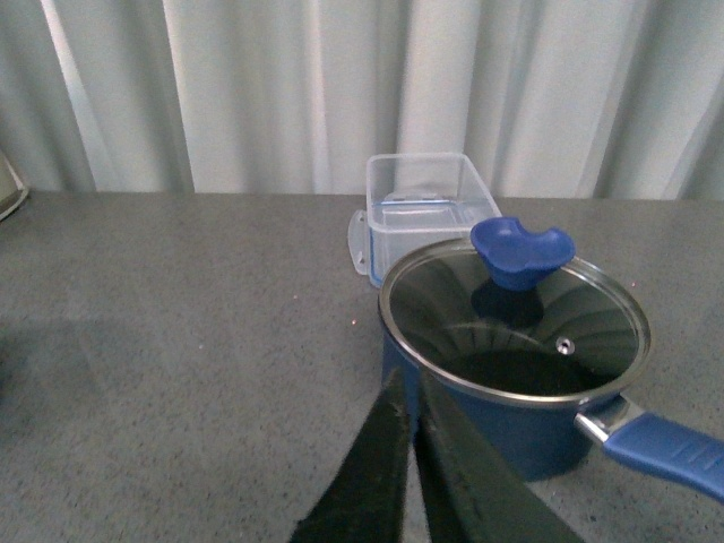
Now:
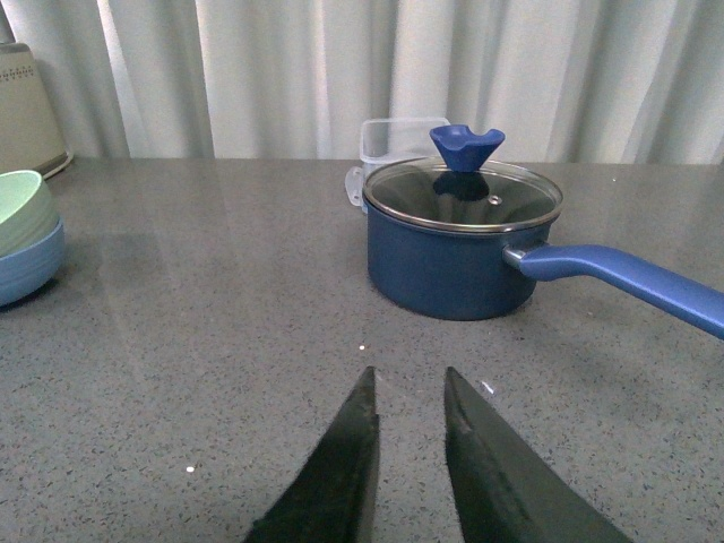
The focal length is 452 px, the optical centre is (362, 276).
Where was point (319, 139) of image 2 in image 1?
[316, 170]
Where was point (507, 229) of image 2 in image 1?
[584, 399]
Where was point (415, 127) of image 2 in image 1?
[429, 160]
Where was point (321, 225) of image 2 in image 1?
[321, 304]
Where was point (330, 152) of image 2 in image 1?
[329, 184]
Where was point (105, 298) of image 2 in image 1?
[42, 441]
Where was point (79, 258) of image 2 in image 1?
[16, 364]
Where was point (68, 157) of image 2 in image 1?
[22, 193]
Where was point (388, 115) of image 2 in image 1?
[397, 146]
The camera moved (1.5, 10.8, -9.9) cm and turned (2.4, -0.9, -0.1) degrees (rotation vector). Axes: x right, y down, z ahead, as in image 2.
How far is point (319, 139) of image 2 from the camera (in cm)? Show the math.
In image 1: (316, 170)
Lens distortion: small
With the camera's turn undone = (316, 170) rotated by (-2.4, 0.9, 0.1) degrees = (324, 190)
Parallax in y = 190 - 139 = 51 px
Pixels from centre = 190 - 276 = -86 px
Depth = (focal length * move down - pixels from centre * move ahead) / parallax = (452 * 10.8 - (-86) * (-9.9)) / 51 = (4881.6 - 851.4) / 51 = 4030.2 / 51 = 79.0 cm
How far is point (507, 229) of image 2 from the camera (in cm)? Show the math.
In image 1: (584, 399)
Lens distortion: small
With the camera's turn undone = (584, 399) rotated by (-2.4, 0.9, 0.1) degrees = (595, 421)
Parallax in y = 421 - 229 = 192 px
Pixels from centre = 421 - 276 = 145 px
Depth = (focal length * move down - pixels from centre * move ahead) / parallax = (452 * 10.8 - 145 * (-9.9)) / 192 = (4881.6 - (-1435.5)) / 192 = 6317.1 / 192 = 32.9 cm
